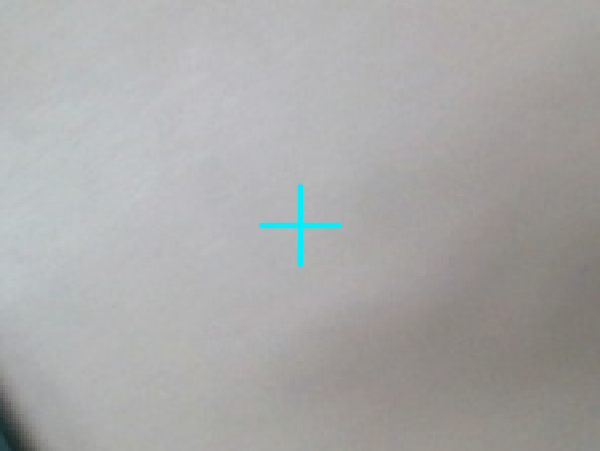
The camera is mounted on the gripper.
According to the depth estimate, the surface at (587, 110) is 0.29m from the camera.
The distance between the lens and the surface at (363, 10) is 0.30m.
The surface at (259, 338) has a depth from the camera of 0.32m.
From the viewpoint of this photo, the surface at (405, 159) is 0.30m away.
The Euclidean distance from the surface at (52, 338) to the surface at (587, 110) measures 0.20m.
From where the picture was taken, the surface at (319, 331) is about 0.32m away.
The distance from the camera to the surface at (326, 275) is 0.31m.
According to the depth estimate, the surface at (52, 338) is 0.33m from the camera.
